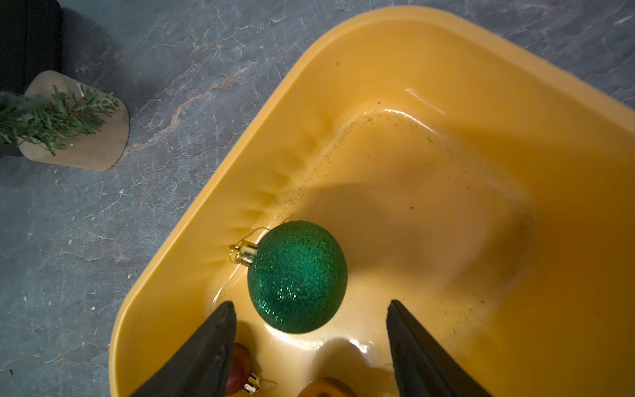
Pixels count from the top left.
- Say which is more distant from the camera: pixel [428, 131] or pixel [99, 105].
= pixel [99, 105]
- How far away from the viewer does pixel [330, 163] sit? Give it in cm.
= 16.6
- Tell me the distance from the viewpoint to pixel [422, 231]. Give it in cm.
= 14.4
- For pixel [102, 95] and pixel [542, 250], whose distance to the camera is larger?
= pixel [102, 95]
